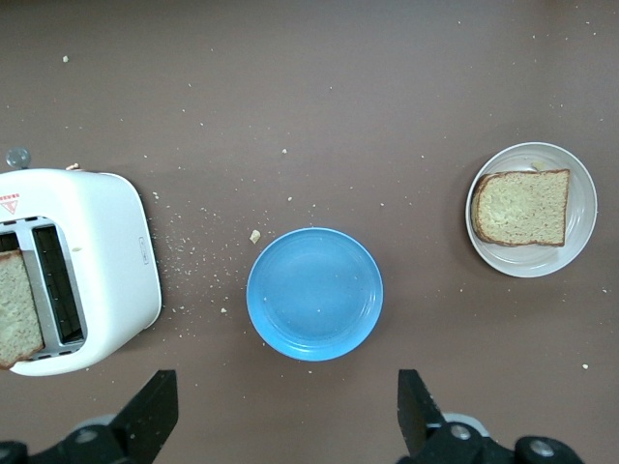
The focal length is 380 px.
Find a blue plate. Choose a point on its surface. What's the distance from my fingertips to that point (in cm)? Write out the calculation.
Where the fingertips would meet: at (289, 377), depth ≈ 16.4 cm
Blue plate: at (314, 285), depth ≈ 55.9 cm
Forward = object depth - fingertip depth = 55.9 - 16.4 = 39.5 cm
Right of the fingertips ≈ 1.3 cm
Down from the fingertips ≈ 1.1 cm
Distance = √(forward² + right² + down²) = √(39.5² + 1.3² + 1.1²) = 39.5 cm
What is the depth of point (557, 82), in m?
0.55
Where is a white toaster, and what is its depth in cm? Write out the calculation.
Location: (75, 222)
Edge pixels: (70, 171), (89, 366)
Apparent size = √((89 - 70)² + (366 - 171)²) = 196 px
True size ≈ 21.1 cm
Distance from the camera = focal length × true size / apparent size = 380 × 21.1 / 196 = 40.9 cm
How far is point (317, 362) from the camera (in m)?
0.58
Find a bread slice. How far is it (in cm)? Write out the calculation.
Location: (518, 208)
Edge pixels: (471, 206), (566, 207)
Apparent size = √((566 - 471)² + (207 - 206)²) = 95 px
True size ≈ 14.3 cm
Distance from the camera = focal length × true size / apparent size = 380 × 14.3 / 95 = 57.2 cm
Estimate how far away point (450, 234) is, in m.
0.56
